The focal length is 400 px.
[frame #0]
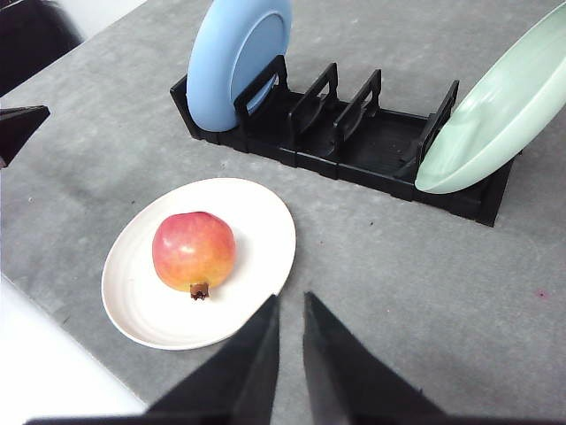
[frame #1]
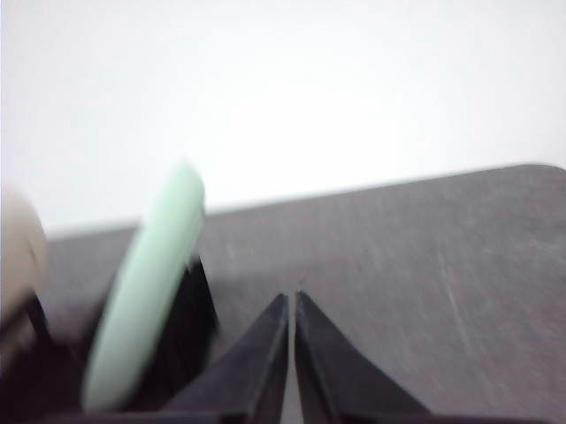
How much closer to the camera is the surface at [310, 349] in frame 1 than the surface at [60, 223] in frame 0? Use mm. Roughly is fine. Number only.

423

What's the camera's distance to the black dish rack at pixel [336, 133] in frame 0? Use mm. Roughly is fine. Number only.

428

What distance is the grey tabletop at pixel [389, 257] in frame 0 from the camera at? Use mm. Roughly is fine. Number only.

390

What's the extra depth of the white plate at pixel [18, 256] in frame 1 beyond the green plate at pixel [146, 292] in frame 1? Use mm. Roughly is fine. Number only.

102

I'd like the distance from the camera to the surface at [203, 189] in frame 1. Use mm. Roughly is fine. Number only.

312

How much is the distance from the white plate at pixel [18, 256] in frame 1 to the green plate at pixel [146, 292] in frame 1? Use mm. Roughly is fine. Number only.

179

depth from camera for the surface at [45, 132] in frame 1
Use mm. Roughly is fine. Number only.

711

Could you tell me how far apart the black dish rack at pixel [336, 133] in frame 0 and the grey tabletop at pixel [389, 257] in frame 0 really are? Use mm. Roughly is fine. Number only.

142

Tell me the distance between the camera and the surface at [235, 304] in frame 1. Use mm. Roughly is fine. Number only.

446

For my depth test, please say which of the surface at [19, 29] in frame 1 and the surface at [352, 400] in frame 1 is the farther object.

surface at [19, 29] in frame 1

